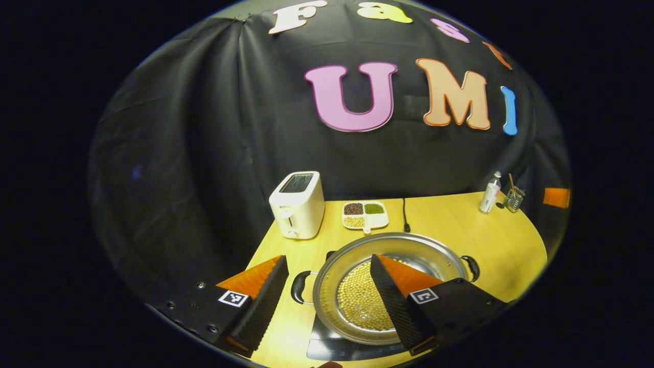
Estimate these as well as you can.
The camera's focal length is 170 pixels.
I want to know how far the surface at (284, 114) is from the surface at (233, 97). Report lengths in mm.

Approximately 252 mm.

I want to know how far the surface at (227, 88) is from the camera. Report lengths in mm.

Approximately 439 mm.

Camera distance of the surface at (284, 114) (mm)?

Approximately 534 mm.

From this vantage point, how far off is the surface at (233, 97) (mm)?

Approximately 483 mm.

Which is nearer in depth, the surface at (358, 185) or the surface at (390, 265)?

The surface at (390, 265).

How far away does the surface at (465, 153) sit from the point where this was shot (mm)?

Approximately 466 mm.

what is distance of the surface at (363, 227) to the camera
Report lengths in mm.

Approximately 499 mm.

